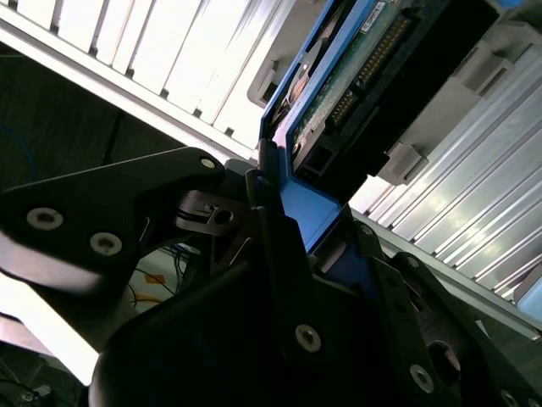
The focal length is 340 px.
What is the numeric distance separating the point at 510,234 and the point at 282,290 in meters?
0.47

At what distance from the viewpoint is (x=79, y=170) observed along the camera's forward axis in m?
1.36

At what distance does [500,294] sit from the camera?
1.594ft

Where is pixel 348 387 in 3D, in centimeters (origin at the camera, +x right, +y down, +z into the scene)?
(1.6, 3.7, 6.7)

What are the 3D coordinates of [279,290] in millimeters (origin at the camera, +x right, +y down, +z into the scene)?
(2, 19, 73)

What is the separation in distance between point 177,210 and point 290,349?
2.31 inches

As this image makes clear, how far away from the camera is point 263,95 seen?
335mm

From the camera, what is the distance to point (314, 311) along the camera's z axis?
0.07 meters

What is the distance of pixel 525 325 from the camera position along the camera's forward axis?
515mm

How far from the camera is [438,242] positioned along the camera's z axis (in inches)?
17.39

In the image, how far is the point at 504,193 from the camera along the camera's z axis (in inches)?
15.70

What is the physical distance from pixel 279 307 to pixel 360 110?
0.247 feet

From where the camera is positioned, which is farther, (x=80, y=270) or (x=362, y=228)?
(x=362, y=228)

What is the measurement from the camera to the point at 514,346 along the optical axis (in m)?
1.84

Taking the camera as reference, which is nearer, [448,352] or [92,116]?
[448,352]

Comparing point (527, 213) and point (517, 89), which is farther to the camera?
point (527, 213)

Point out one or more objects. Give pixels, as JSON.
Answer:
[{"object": "green circuit board", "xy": [334, 102]}]

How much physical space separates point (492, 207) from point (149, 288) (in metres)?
1.41
